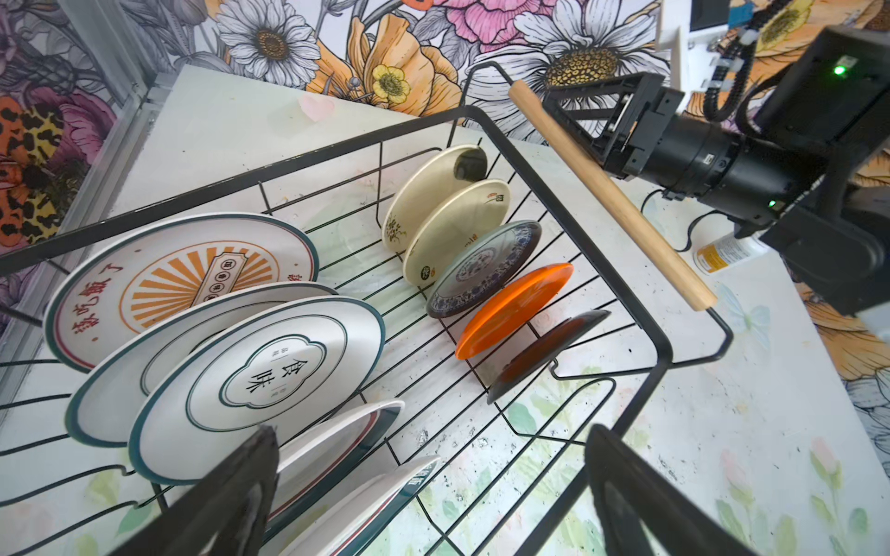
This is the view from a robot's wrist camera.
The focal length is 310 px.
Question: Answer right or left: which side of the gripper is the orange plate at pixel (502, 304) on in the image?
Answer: right

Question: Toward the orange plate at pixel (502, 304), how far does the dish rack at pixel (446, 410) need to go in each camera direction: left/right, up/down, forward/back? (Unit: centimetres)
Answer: 4.7 right / 12.1 up / 7.6 back

